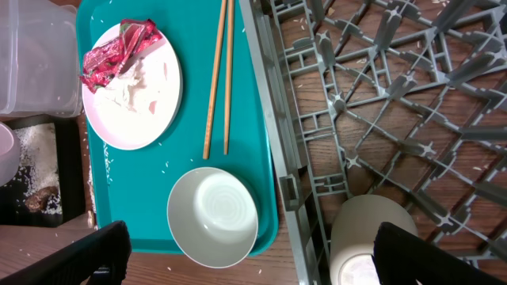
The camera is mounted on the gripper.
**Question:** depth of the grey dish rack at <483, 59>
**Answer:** Roughly 17.7 centimetres.

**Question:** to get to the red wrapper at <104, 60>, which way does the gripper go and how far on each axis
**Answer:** Estimate: 21.1 centimetres left, 2.5 centimetres up and 30.6 centimetres forward.

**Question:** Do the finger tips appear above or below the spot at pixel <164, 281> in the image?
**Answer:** The finger tips appear above the spot at pixel <164, 281> in the image.

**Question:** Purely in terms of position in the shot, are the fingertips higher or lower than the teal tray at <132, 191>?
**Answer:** In the shot, the fingertips appear lower than the teal tray at <132, 191>.

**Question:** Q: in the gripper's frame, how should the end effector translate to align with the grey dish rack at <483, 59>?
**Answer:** Go 16.0 centimetres right and 4.9 centimetres up.

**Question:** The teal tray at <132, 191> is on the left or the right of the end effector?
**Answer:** For the teal tray at <132, 191>, it's left.

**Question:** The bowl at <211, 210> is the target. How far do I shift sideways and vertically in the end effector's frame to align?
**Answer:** The alignment correction needed for the bowl at <211, 210> in the gripper's frame is 5.4 centimetres left and 15.7 centimetres down.

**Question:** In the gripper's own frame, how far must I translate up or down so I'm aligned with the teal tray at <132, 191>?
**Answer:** For the arm to point straight at the teal tray at <132, 191>, its up/down shift in the end effector's frame is 16.6 centimetres down.

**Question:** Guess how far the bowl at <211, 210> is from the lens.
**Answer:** The depth is 34.5 centimetres.

